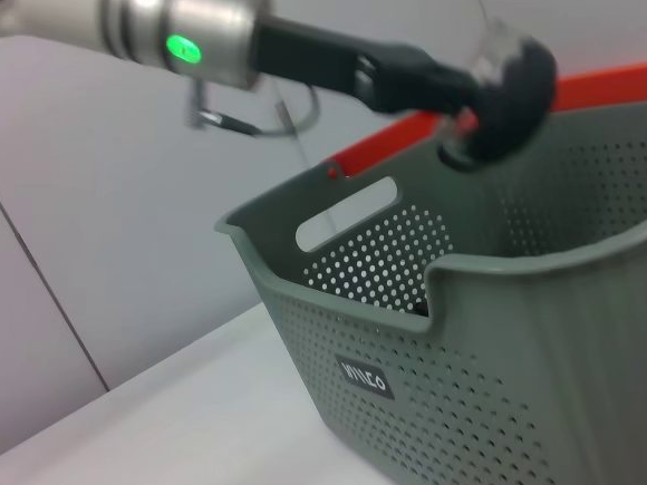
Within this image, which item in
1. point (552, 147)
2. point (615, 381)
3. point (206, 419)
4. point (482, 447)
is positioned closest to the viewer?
point (615, 381)

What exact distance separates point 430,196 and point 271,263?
16.7 cm

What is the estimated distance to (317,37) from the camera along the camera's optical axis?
0.400 metres

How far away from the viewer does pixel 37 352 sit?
83.0 cm

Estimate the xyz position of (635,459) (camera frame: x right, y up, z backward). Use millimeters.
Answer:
(128, -89, -275)

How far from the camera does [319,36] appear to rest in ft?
1.316

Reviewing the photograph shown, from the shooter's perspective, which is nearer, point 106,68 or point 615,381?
point 615,381

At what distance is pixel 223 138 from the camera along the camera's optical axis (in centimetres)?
88.1

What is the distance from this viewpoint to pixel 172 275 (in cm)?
88.2

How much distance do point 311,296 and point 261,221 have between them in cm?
15.0

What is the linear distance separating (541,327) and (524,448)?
75 mm

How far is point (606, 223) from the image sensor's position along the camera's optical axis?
0.524 meters

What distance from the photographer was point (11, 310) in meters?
0.811

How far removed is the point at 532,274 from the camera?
252 millimetres

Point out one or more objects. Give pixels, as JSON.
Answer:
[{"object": "dark round teacup", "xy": [512, 85]}]

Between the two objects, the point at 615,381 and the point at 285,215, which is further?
the point at 285,215

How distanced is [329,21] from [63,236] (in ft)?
1.373

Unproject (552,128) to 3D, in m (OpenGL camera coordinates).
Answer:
(0.177, 0.088, -0.521)
